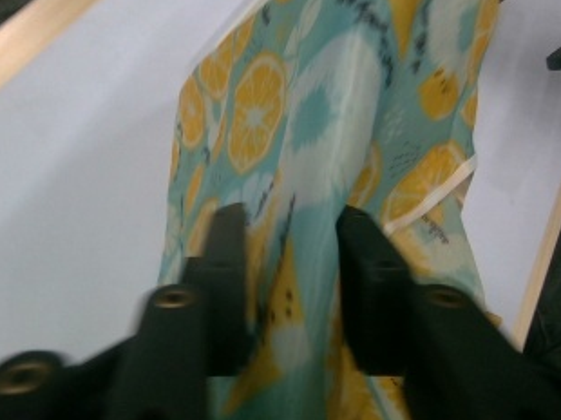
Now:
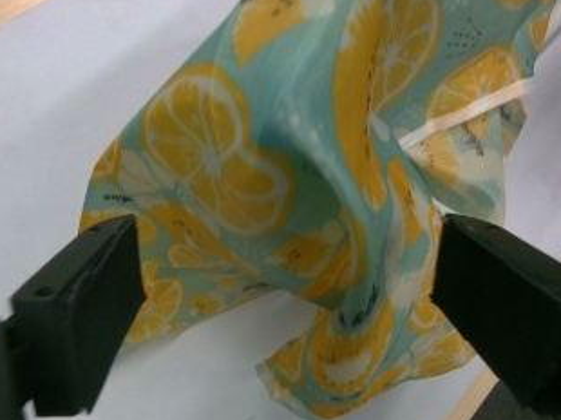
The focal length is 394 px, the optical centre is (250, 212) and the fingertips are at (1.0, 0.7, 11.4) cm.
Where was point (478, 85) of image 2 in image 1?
[427, 182]
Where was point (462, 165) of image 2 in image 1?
[430, 258]
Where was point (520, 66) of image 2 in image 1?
[461, 150]
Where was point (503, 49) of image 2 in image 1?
[444, 144]
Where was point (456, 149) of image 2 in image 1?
[421, 241]
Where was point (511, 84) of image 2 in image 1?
[457, 169]
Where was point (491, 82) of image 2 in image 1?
[438, 174]
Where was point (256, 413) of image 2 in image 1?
out of view
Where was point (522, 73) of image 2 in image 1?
[464, 155]
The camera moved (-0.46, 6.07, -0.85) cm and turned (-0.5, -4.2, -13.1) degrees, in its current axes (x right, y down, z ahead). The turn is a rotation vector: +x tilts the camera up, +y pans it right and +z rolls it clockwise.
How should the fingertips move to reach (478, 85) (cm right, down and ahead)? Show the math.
In image 1: (427, 182)
Lens distortion: small
Corrected for the turn = (427, 182) rotated by (0.5, 4.2, 13.1) degrees = (465, 223)
Shift in y = 223 − 85 = 138 px
Pixels from centre = 223 − 212 = 11 px
Depth = (focal length × move down − pixels from centre × move ahead) ÷ shift = (394 × 6.07 − 11 × (-0.85)) ÷ 138 = (2391.58 − (-9.35)) ÷ 138 = 2400.93 ÷ 138 = 17.4 cm
Right of the camera = (x − centre x) × depth ÷ focal length = (478 − 250) × 17.4 ÷ 394 = 10.1 cm
Down from the camera = (y − centre y) × depth ÷ focal length = (85 − 212) × 17.4 ÷ 394 = -5.6 cm
Offset = (right, down, depth) − fingertips = (10.1, -5.6, 17.4) − (1.0, 0.7, 11.4) = (9.1, -6.3, 6.0) cm
If I closed now, would that point be between the fingertips? no
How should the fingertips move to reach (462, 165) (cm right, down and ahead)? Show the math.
In image 1: (430, 258)
Lens distortion: small
Corrected for the turn = (430, 258) rotated by (0.5, 4.2, 13.1) degrees = (450, 300)
Shift in y = 300 − 165 = 135 px
Pixels from centre = 300 − 212 = 88 px
Depth = (focal length × move down − pixels from centre × move ahead) ÷ shift = (394 × 6.07 − 88 × (-0.85)) ÷ 135 = (2391.58 − (-74.8)) ÷ 135 = 2466.38 ÷ 135 = 18.3 cm
Right of the camera = (x − centre x) × depth ÷ focal length = (462 − 250) × 18.3 ÷ 394 = 9.8 cm
Down from the camera = (y − centre y) × depth ÷ focal length = (165 − 212) × 18.3 ÷ 394 = -2.2 cm
Offset = (right, down, depth) − fingertips = (9.8, -2.2, 18.3) − (1.0, 0.7, 11.4) = (8.8, -2.9, 6.9) cm
If I closed now, would that point be between the fingertips? no
